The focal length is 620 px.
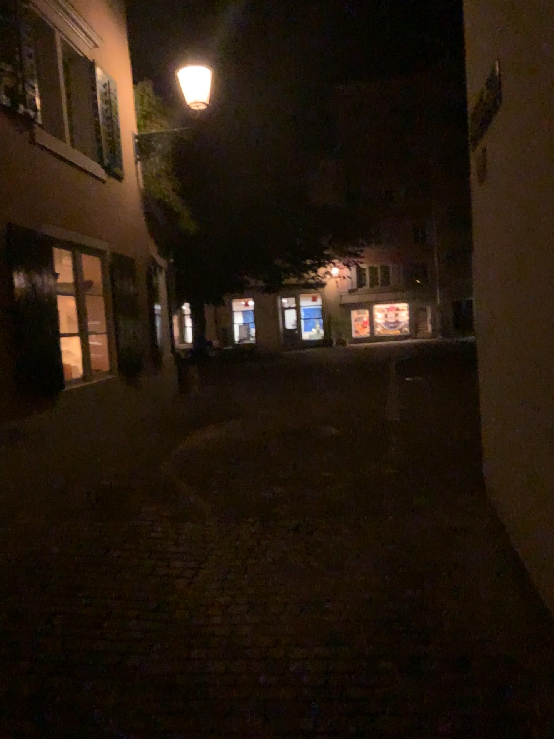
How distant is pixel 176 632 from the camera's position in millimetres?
2975

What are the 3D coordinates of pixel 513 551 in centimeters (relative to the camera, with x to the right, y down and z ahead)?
(122, 97, 318)

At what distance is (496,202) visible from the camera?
2.92 metres

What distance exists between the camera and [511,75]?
2.55 metres

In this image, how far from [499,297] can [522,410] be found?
569 millimetres

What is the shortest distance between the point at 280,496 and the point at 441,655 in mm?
2422

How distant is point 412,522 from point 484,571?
2.77 ft

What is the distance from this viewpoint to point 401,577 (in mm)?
3271

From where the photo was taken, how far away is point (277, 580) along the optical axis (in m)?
3.42

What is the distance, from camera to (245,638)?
2854 mm

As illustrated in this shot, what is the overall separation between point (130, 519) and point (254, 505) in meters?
0.92

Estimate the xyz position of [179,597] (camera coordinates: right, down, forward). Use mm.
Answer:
(-521, 1269, 3326)

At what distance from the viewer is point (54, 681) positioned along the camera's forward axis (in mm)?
2635

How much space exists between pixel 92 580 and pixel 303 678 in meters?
1.60

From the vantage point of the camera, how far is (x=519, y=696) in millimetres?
2273

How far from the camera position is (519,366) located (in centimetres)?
300

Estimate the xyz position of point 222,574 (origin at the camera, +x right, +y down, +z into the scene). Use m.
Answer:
(-0.31, 1.23, 3.56)
